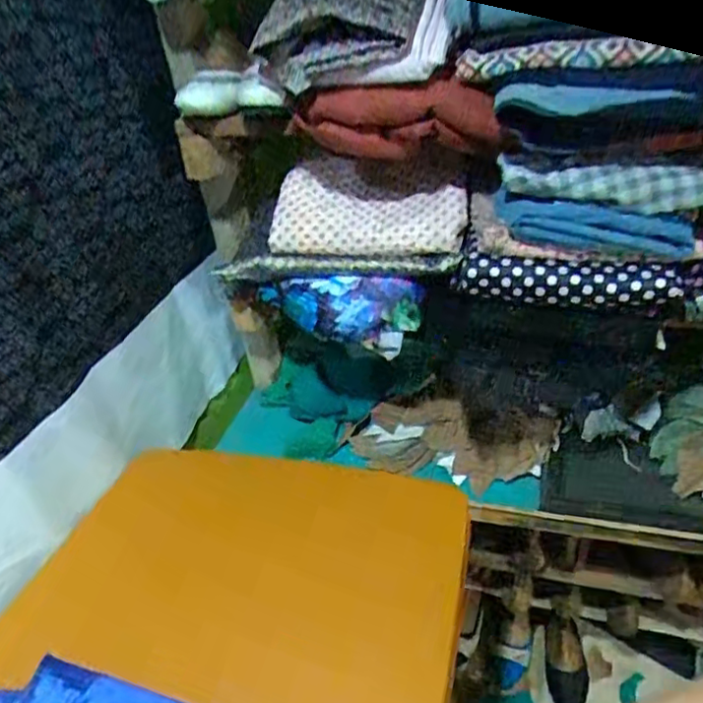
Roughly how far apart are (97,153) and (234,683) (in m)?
0.71

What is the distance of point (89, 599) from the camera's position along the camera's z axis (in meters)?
0.81

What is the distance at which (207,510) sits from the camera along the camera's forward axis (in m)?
0.83

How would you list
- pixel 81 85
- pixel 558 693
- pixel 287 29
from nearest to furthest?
1. pixel 287 29
2. pixel 81 85
3. pixel 558 693

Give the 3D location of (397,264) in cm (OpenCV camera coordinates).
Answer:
(5.7, -10.8, 78.4)

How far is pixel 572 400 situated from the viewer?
0.88m

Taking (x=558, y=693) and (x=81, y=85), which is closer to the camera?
(x=81, y=85)

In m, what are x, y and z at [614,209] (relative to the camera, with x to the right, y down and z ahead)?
(0.267, -0.144, 0.641)

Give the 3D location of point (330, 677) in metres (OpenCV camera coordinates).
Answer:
(-0.028, 0.437, 0.846)

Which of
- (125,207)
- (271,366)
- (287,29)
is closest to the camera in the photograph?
(287,29)

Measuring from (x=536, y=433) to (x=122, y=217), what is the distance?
65.9 centimetres

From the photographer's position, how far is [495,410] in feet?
3.05

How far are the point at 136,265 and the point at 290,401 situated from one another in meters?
0.35

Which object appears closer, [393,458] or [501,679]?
[393,458]

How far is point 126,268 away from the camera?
849mm

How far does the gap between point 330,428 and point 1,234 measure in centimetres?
53.0

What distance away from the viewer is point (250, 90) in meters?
0.74

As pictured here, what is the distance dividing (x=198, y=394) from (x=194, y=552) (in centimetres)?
29.1

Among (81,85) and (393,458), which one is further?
(393,458)

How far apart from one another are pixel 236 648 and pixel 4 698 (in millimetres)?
322

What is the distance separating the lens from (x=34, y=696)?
0.58 m

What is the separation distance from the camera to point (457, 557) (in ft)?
2.65

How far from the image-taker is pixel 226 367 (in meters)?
1.10
